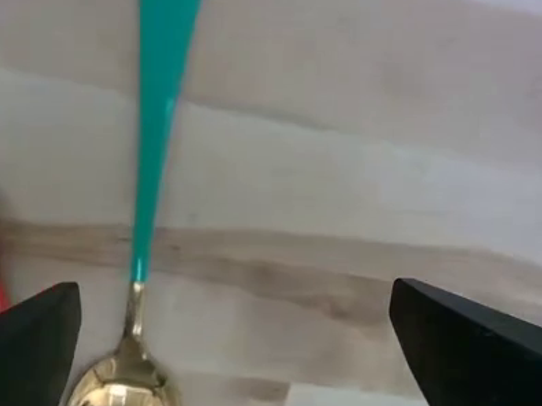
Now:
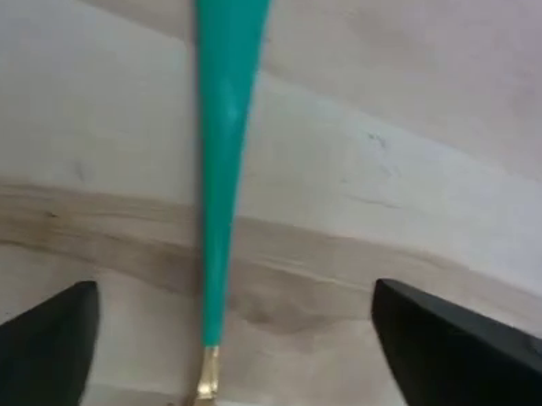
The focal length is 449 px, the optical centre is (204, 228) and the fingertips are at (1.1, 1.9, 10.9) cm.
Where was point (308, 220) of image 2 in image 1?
[363, 232]
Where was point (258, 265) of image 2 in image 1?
[331, 271]
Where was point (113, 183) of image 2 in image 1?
[218, 222]
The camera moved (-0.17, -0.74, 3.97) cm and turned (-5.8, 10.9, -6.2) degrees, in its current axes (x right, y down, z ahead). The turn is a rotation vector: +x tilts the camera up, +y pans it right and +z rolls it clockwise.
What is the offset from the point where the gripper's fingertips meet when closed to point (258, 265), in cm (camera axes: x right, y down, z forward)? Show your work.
Same point in image 1: (331, 271)
Lens distortion: small
Corrected for the turn = (331, 271) rotated by (5.8, -10.9, 6.2) degrees = (239, 233)
Disparity in y = 233 - 265 = -32 px
Pixels from centre = 233 - 228 = 5 px
Depth = (focal length * move down - pixels from centre * move ahead) / disparity = (449 * (-0.74) - 5 * 3.97) / (-32) = (-332.26 - 19.85) / (-32) = -352.11 / (-32) = 11.0 cm
Right of the camera = (x - centre x) * depth / focal length = (258 - 204) * 11.0 / 449 = 1.3 cm
Down from the camera = (y - centre y) * depth / focal length = (265 - 228) * 11.0 / 449 = 0.9 cm
Offset = (right, down, depth) - fingertips = (1.3, 0.9, 11.0) - (1.1, 1.9, 10.9) = (0.2, -1.0, 0.1) cm
Between the fingers? yes
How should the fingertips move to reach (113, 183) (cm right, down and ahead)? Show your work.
Same point in image 1: (218, 222)
Lens distortion: small
Corrected for the turn = (218, 222) rotated by (5.8, -10.9, 6.2) degrees = (135, 173)
Disparity in x = 135 - 113 = 22 px
Pixels from centre = 135 - 204 = -69 px
Depth = (focal length * move right - pixels from centre * move ahead) / disparity = (449 * (-0.17) - (-69) * 3.97) / 22 = (-76.33 - (-273.93)) / 22 = 197.6 / 22 = 9.0 cm
Right of the camera = (x - centre x) * depth / focal length = (113 - 204) * 9.0 / 449 = -1.8 cm
Down from the camera = (y - centre y) * depth / focal length = (183 - 228) * 9.0 / 449 = -0.9 cm
Offset = (right, down, depth) - fingertips = (-1.8, -0.9, 9.0) - (1.1, 1.9, 10.9) = (-2.9, -2.8, -1.9) cm
Between the fingers? no
